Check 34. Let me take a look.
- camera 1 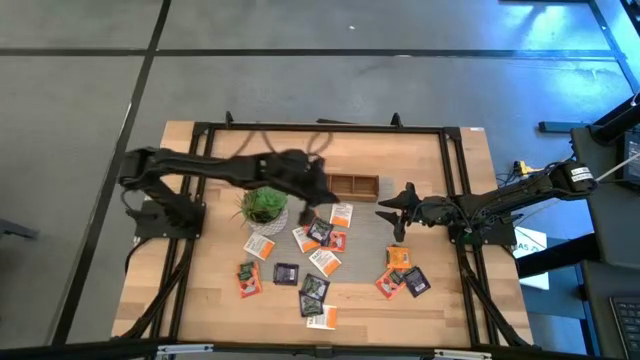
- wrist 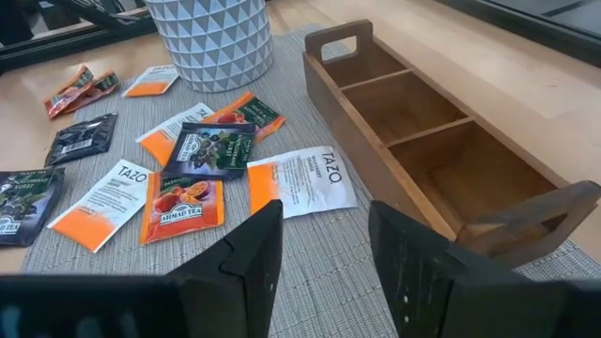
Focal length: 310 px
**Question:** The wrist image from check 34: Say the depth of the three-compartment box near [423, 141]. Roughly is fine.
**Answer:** 8 in

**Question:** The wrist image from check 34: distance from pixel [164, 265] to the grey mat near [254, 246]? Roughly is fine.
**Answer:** 7 in

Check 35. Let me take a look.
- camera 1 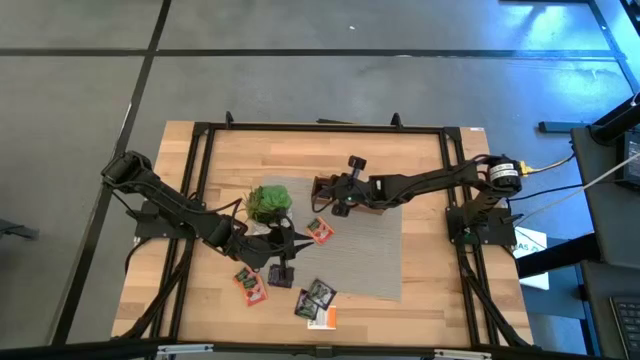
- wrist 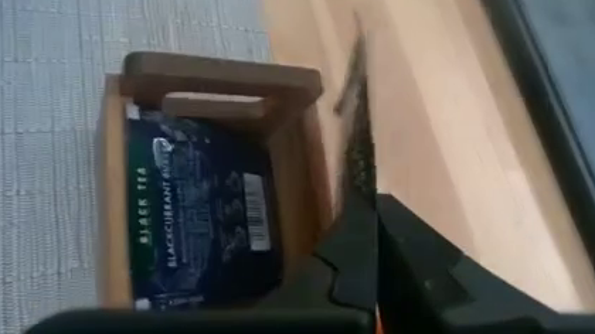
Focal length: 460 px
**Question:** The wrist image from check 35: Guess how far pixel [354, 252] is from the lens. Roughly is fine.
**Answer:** 3 in

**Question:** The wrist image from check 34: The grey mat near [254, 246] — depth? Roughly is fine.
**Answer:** 3 in

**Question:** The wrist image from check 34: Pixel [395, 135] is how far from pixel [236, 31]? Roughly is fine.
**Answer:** 7 in

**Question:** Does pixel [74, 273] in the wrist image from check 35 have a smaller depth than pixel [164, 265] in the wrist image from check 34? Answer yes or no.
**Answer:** Yes

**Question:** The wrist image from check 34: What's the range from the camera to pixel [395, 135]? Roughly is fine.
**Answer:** 10 in

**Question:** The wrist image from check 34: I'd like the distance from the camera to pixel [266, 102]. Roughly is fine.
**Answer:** 13 in

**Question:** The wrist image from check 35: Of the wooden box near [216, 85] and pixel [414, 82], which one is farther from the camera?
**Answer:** Pixel [414, 82]

